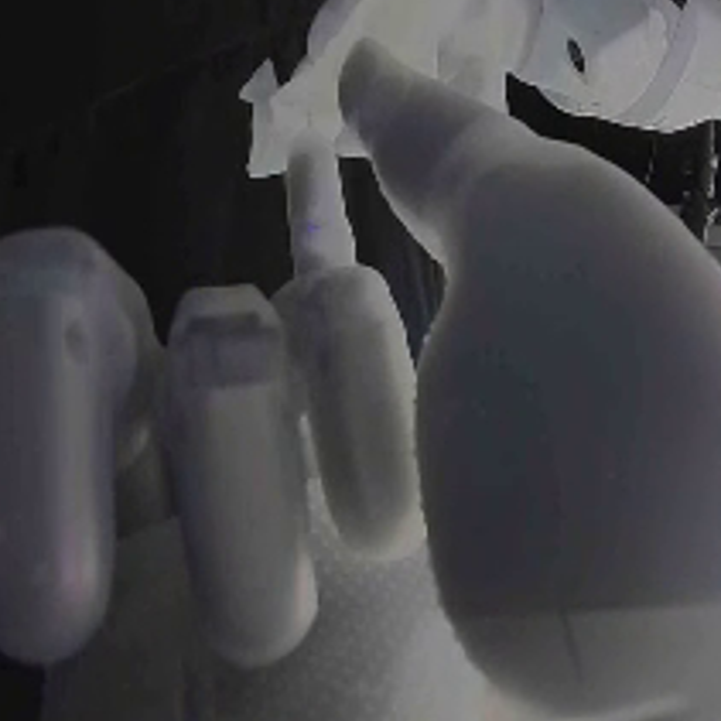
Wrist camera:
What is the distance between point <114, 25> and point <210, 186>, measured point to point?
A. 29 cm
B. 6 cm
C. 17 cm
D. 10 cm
A
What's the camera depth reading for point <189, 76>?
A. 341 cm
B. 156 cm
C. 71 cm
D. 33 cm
C
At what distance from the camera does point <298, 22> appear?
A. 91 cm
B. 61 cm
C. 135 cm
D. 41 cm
A
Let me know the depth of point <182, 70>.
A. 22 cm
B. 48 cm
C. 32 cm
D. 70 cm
D
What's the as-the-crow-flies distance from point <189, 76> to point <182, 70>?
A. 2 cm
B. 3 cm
A
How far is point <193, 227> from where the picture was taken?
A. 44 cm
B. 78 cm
B
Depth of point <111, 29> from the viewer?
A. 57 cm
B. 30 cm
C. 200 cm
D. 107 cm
A
